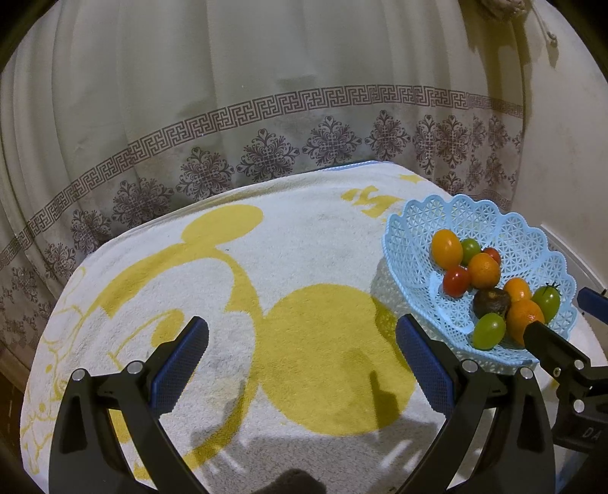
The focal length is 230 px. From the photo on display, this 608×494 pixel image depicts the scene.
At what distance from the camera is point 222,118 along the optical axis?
0.413m

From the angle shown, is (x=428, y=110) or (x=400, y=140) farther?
(x=400, y=140)

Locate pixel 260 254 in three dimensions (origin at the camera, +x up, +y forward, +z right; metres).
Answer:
(-0.005, 0.302, -0.054)

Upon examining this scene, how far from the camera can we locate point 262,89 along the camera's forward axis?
39.8 centimetres

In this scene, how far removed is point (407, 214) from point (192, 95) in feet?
1.505

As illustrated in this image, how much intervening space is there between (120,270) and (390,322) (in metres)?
0.411

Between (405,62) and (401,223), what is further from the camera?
(405,62)

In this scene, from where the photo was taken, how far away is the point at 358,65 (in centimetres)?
39.9

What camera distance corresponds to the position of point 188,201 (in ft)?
1.623

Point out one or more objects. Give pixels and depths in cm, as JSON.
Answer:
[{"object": "yellow-and-white towel", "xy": [213, 304], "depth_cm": 24.8}, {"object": "towel-covered table", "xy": [304, 266], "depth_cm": 27.0}]

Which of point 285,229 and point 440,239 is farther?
point 285,229

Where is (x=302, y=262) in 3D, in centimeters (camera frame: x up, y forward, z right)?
(-1.5, 27.6, 0.1)

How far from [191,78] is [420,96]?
1.621ft

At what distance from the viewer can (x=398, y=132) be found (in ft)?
1.710

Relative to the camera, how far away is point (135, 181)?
0.430 meters

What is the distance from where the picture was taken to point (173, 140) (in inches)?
15.97

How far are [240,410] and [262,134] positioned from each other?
1.601 feet

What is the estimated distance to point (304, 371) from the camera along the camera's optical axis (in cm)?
17.5
